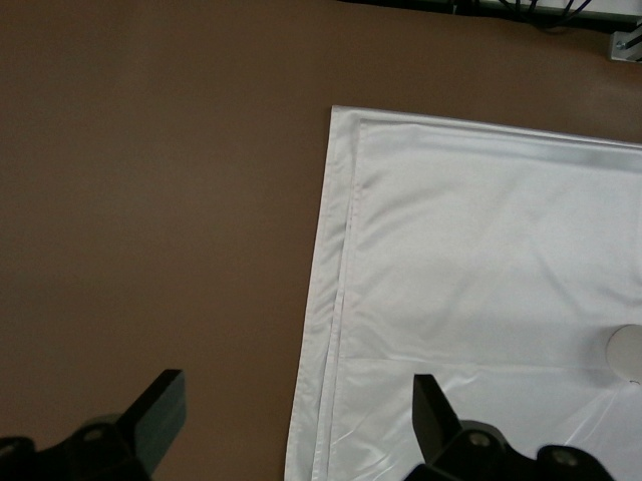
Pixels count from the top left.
1. From where this photo was taken, how far away is the cloth at (480, 282)?
0.584 metres
2. what depth is pixel (157, 373) at
0.583 metres
3. closest to cam between pixel (414, 395) and pixel (599, 166)?
pixel (414, 395)
4. Is it more than 1.3 metres from the camera to pixel (480, 420)? Write 1 for yes and 0 for no.
0
5. Tell me how far into the scene pixel (327, 32) sits, measured from the camera.
0.566 metres
